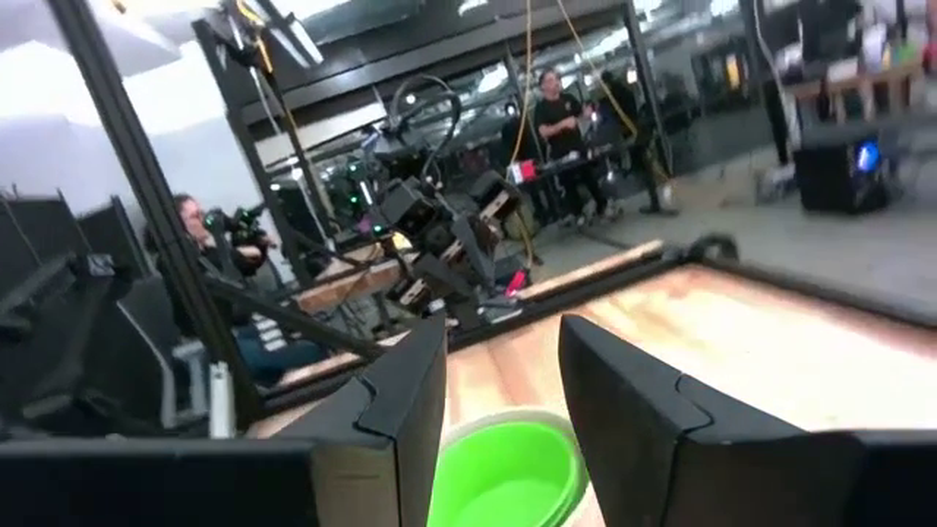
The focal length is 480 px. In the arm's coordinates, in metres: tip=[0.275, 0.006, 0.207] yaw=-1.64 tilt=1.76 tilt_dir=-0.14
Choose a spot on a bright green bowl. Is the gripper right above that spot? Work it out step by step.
Bright green bowl: pixel (508, 473)
Where the gripper would land: below the image
Gap right in the image ≈ -0.045 m
Gap up in the image ≈ 0.223 m
Image right, in the arm's axes = (cos(yaw), sin(yaw)) = (cos(-1.64), sin(-1.64)) = (-0.069, -0.998)
Image up, in the arm's axes = (-sin(yaw), cos(yaw)) = (0.998, -0.069)
Move = gap right × image right + gap up × image up = -0.045 × (-0.069, -0.998) + 0.223 × (0.998, -0.069) = (0.226, 0.030) m
New position = tip + move = (0.275, 0.006) + (0.226, 0.030) = (0.501, 0.036) m
Distance to move = √(0.226² + 0.030²) = 0.228 m
Lined up (within 0.02 m)? 0.228 ≥ 0.02, so no
